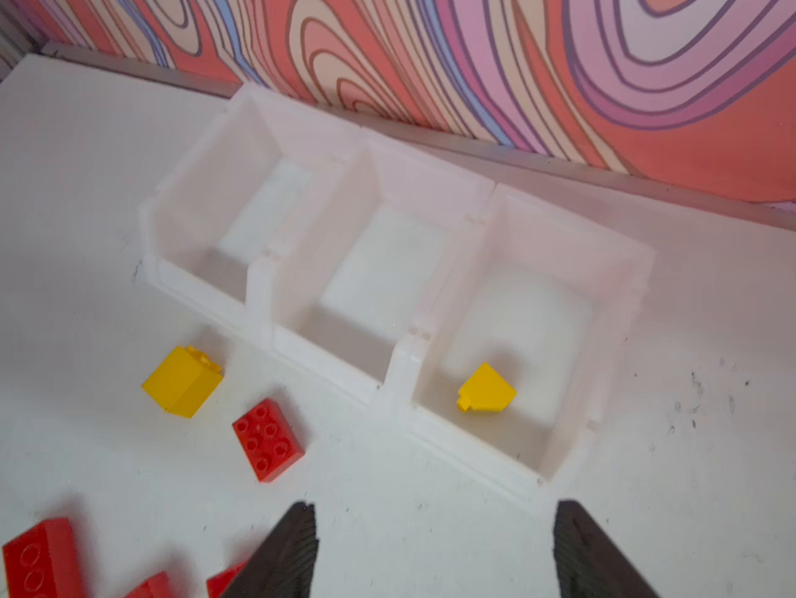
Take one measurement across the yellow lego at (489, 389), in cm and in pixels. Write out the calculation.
Physical size ≈ 3.3 cm
Endpoints: (469, 412), (501, 377)
Apparent size = sqrt((501 - 469)^2 + (412 - 377)^2) = 47 px
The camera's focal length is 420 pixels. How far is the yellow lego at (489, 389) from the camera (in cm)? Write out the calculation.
Depth = focal length * physical size / apparent size = 420 * 3.3 / 47 = 29.5 cm
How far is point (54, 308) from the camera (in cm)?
39.2
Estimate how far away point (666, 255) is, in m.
0.37
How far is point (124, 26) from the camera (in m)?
0.50
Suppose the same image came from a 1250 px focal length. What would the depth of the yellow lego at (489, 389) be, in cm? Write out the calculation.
Depth = focal length * physical size / apparent size = 1250 * 3.3 / 47 = 87.8 cm
